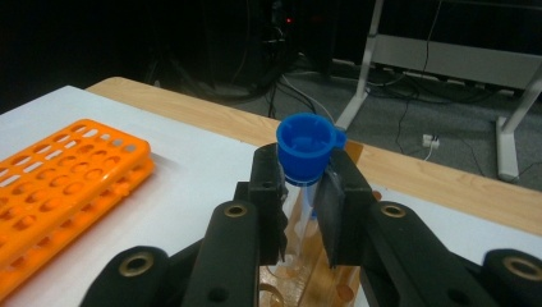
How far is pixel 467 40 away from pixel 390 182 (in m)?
1.676

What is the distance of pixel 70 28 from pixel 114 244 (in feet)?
4.019

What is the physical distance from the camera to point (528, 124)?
151.2 centimetres

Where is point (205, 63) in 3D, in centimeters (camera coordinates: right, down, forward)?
(-35.6, -48.8, 151.3)

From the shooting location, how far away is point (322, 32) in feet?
5.286

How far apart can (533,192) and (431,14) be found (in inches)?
60.64

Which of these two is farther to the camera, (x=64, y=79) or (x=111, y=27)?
(x=111, y=27)

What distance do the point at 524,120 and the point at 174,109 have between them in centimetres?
190.0

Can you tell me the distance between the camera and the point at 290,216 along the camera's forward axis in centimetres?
9.4

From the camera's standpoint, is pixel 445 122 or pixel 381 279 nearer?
pixel 381 279

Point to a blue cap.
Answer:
[306,152]

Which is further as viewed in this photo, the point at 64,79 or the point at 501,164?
the point at 501,164

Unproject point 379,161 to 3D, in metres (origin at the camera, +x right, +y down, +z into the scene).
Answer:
(0.154, 0.013, 0.393)

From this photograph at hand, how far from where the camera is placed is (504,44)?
59.71 inches

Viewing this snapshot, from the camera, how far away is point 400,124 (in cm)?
152.6

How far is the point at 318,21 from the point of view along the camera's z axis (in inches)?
64.99

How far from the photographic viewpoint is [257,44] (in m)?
1.519

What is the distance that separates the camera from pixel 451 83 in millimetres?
1863
